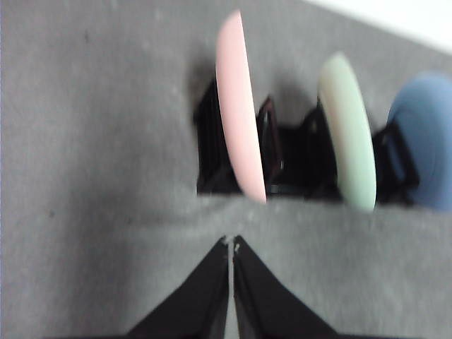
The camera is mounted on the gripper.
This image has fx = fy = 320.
the pink plate at pixel (239, 106) from gripper fingertips (millimetres): 169
